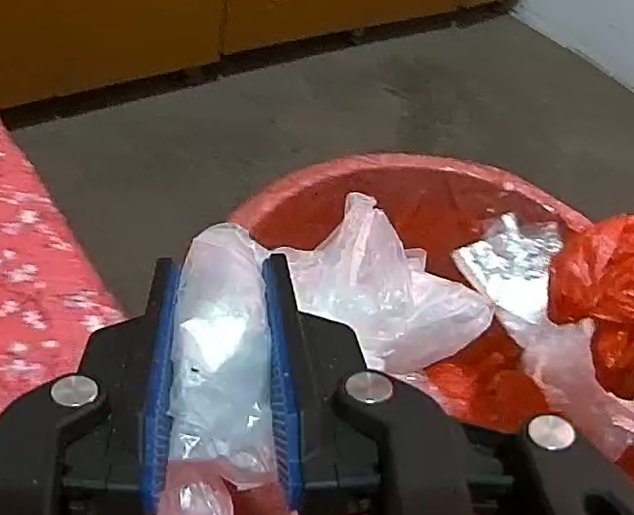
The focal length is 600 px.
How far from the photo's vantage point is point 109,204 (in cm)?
99.4

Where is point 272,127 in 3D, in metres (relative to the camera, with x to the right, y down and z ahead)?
(-0.091, -0.269, 1.215)

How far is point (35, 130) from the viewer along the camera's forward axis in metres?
1.076

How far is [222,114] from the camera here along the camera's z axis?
3.982ft

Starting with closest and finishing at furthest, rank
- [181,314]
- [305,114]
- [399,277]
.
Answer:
[181,314] < [399,277] < [305,114]

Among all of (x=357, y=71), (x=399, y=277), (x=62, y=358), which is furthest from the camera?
(x=357, y=71)

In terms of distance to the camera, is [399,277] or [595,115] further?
[595,115]

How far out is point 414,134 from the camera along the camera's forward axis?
1281mm

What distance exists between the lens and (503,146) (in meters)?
1.309

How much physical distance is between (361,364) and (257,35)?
1.278 meters

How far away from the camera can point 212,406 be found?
9.8cm

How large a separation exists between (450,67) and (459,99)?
159 mm

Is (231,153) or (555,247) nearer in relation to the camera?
(555,247)

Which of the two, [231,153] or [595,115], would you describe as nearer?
[231,153]

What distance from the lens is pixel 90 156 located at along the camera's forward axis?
105.9 cm

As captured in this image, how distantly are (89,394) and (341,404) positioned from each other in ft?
0.110

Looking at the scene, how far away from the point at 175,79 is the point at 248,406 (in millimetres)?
1276

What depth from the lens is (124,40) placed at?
1.059 m

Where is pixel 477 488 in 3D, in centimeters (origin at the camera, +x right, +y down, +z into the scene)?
(2.2, 3.1, 7.3)

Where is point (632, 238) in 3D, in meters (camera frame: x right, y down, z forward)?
(0.099, -0.001, 0.169)

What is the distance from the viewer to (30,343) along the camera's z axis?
0.241 meters

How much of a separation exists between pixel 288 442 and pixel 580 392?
0.246 metres

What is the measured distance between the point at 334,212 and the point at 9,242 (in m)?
0.196
